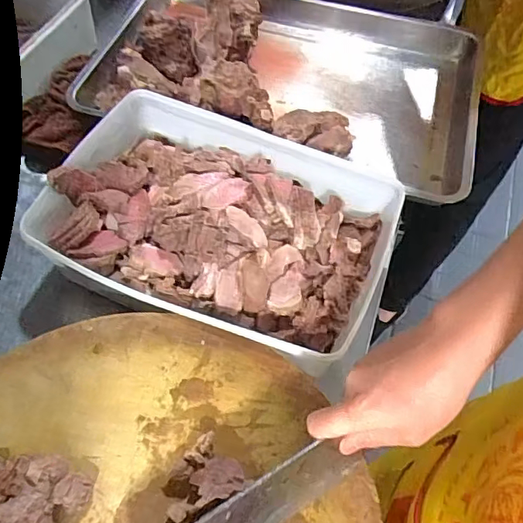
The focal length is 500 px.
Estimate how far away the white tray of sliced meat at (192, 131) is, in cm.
58.5
